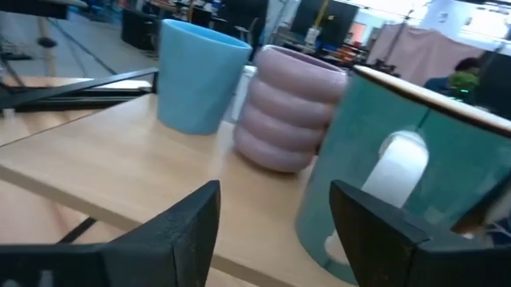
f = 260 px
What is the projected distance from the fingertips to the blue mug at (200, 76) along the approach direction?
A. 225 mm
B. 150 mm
B. 150 mm
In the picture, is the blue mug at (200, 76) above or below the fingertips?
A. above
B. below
A. above
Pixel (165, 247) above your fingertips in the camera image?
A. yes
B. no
B. no
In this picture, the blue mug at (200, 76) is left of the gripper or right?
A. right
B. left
B. left
